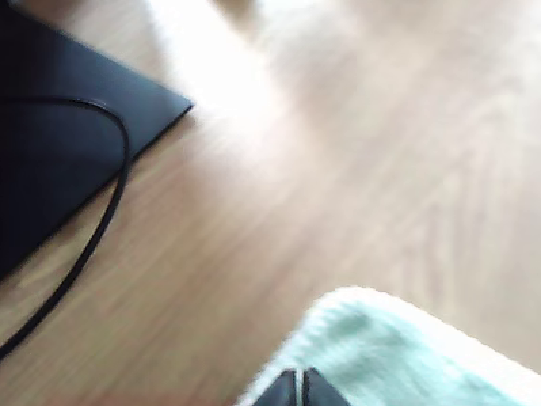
<question>closer to camera: pixel 224,223 or pixel 132,103?</question>
<answer>Pixel 224,223.</answer>
<question>Is pixel 297,67 less than 200 millimetres away from where the picture was taken? Yes or no?</question>
<answer>No.</answer>
<question>Would you say pixel 151,144 is behind pixel 208,14, depth-wise, from the camera's view? Yes or no?</question>
<answer>No.</answer>
